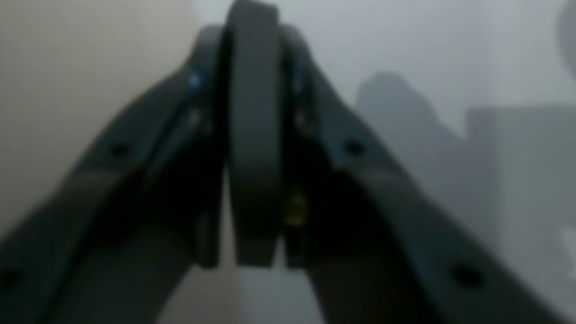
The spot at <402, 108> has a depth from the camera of 231 millimeters.
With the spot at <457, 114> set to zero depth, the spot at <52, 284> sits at -156 millimeters.
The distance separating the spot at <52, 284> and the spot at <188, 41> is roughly 230 millimeters.
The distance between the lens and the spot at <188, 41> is 279 millimeters.
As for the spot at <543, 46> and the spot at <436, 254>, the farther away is the spot at <543, 46>.
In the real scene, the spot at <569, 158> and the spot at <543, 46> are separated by 40 millimeters, point to point.
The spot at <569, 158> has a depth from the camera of 203 millimeters.
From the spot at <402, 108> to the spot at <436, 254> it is 168 millimeters.
